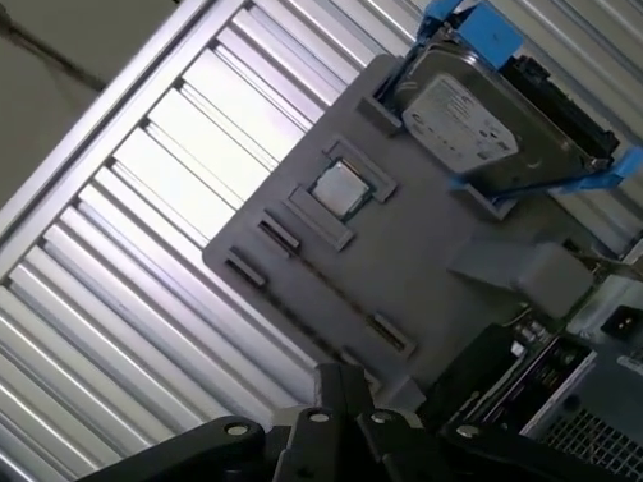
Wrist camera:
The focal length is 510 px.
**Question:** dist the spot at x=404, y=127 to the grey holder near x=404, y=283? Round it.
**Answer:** About 11 cm.

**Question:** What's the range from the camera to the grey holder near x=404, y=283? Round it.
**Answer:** It's roughly 38 cm from the lens.

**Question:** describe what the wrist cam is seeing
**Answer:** A grey fixture plate holding a hard drive in a blue bracket, a small square chip and thin strip-like parts sits on a ribbed metal surface, with an open computer case at the lower right and the black gripper at the bottom.

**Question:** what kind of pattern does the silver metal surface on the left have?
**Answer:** It has parallel raised ridges and grooves running diagonally.

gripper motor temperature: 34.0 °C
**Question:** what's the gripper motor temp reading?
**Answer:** 34.0 °C

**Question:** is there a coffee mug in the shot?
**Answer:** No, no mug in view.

